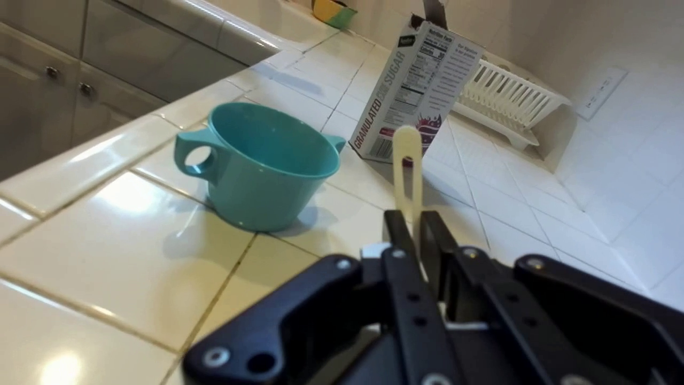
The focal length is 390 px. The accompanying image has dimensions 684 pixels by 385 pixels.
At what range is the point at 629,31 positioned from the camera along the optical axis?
2.758ft

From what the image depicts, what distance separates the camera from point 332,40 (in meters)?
1.027

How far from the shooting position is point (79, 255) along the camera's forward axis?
0.207 meters

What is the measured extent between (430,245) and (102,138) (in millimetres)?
266

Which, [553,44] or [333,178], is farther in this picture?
[553,44]

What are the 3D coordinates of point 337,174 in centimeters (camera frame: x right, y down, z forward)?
(-0.6, -2.0, 41.6)

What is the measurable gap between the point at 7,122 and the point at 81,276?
0.945 meters

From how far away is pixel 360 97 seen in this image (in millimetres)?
700

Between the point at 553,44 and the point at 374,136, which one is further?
the point at 553,44

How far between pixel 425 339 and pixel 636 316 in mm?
57

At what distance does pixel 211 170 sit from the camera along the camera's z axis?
254 millimetres

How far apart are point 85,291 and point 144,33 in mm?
713

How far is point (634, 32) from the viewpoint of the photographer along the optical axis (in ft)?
2.678

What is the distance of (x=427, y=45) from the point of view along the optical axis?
0.417 metres

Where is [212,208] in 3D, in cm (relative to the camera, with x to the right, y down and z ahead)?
(-9.5, 1.1, 28.3)

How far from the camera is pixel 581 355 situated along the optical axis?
7.7 cm

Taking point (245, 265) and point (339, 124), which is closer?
point (245, 265)

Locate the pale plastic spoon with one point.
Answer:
(407, 138)
